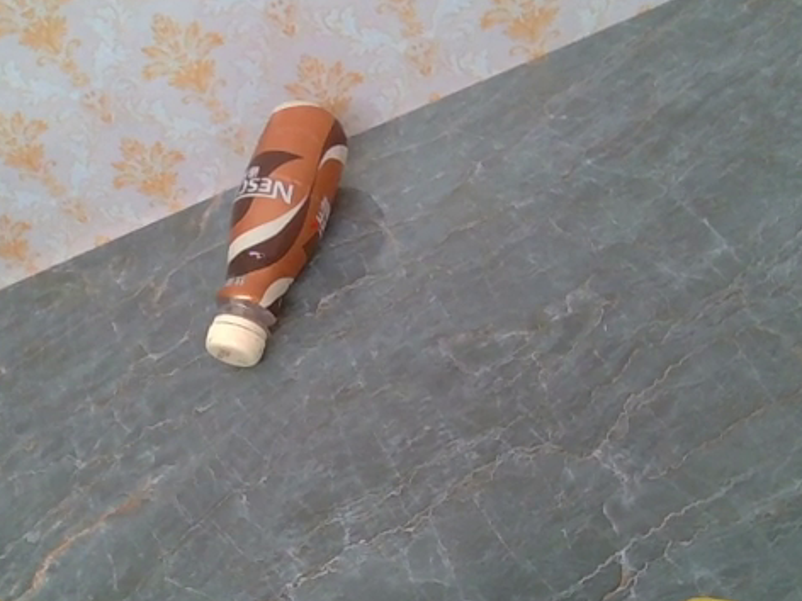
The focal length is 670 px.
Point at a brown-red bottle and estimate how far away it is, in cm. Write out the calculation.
Location: (277, 207)
Opposite edges: (225, 363), (319, 106)
Span in pixels = sqrt((319 - 225)^2 + (363 - 106)^2) = 274 px
Actual span: about 16.8 cm
Depth = focal length * actual span / span in pixels = 670 * 16.8 / 274 = 41.1 cm
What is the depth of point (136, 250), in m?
0.507
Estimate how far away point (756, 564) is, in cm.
23.0
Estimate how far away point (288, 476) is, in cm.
33.2
